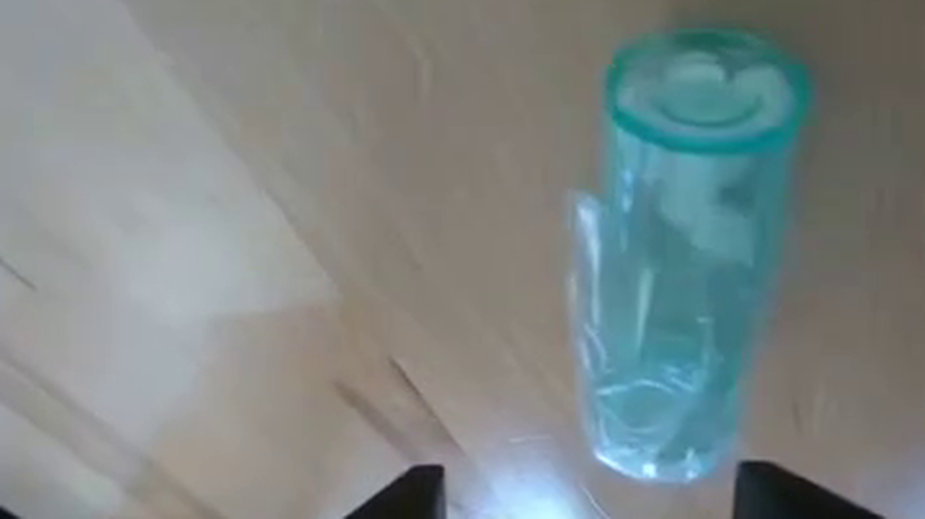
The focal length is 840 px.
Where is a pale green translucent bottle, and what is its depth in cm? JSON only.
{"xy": [675, 236], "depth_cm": 10.9}
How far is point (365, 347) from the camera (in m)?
0.162
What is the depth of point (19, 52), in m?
0.119
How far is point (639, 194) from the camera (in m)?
0.106
